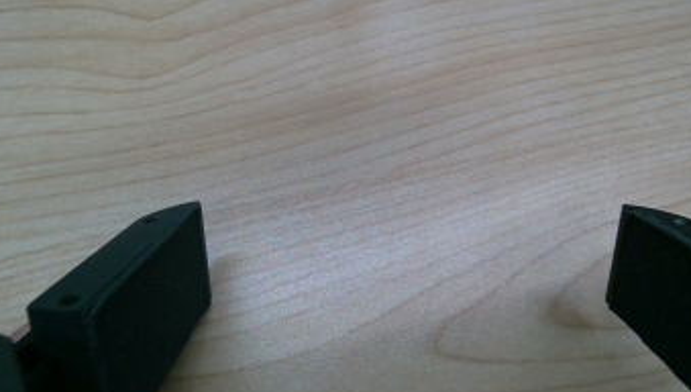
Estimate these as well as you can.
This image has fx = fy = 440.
Quick check: how far is the surface at (278, 327) from the surface at (477, 295)? Answer in a sentence.
Answer: Measured point to point, the surface at (278, 327) and the surface at (477, 295) are 4.6 centimeters apart.
I want to know how far the surface at (382, 339) is from the surface at (327, 250). Answer in a sentence.
Answer: distance from the surface at (382, 339) to the surface at (327, 250) is roughly 2.4 centimeters
What is the true 3D distance from the surface at (512, 364) to the surface at (573, 92)? Answer in a sentence.
Answer: Measured in 3D, the distance from the surface at (512, 364) to the surface at (573, 92) is 8.4 centimeters.
How far into the scene is the surface at (573, 92), counting from the camera? Answer in a sentence.
Answer: The surface at (573, 92) has a depth from the camera of 13.1 centimeters.
